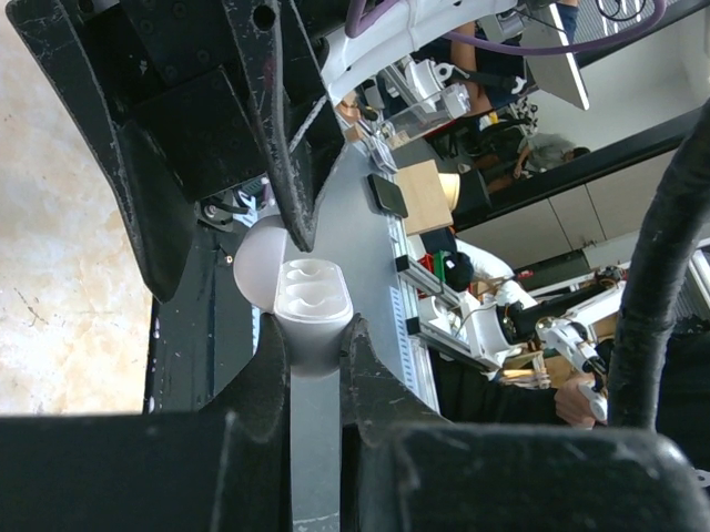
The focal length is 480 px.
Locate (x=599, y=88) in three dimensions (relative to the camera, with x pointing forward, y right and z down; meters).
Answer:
(4.318, 2.131, -1.558)

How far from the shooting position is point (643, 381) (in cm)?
9.2

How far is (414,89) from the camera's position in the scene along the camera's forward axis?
1281mm

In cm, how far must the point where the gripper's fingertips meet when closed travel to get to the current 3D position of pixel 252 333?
35.5

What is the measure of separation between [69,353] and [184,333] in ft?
0.351

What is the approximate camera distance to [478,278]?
323.3cm

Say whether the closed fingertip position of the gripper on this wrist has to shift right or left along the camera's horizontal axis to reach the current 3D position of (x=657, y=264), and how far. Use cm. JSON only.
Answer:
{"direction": "right", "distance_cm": 6.1}

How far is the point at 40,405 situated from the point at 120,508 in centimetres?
32.8

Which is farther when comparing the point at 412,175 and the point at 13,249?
the point at 412,175

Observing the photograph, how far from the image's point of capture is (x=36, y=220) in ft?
1.088

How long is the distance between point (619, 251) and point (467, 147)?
5.149 ft

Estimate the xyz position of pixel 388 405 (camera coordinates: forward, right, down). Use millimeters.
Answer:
(85, 6, 24)

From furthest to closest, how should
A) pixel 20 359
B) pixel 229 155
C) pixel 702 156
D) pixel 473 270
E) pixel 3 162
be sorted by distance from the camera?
pixel 473 270 > pixel 3 162 > pixel 20 359 > pixel 229 155 > pixel 702 156

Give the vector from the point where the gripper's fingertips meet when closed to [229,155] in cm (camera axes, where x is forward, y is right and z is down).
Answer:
(6.3, -4.6, -6.9)

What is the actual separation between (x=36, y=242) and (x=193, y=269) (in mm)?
145

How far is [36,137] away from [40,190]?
0.045 meters

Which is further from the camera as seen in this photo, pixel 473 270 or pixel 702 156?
pixel 473 270

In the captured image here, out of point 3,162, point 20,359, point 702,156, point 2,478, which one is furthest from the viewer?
point 3,162

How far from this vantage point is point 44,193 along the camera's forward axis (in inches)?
13.56

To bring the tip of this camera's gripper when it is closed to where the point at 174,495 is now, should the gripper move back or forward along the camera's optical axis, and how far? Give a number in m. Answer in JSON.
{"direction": "back", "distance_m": 0.108}

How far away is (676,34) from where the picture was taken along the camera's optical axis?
4.210 meters

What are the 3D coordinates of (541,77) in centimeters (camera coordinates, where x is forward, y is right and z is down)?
(111.8, 42.4, -43.1)

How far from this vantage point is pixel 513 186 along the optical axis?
13.893ft

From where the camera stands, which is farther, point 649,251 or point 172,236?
point 172,236

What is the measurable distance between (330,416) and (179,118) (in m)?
0.432

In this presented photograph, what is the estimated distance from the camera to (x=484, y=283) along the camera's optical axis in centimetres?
320.5

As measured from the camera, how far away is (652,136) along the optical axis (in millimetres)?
3961
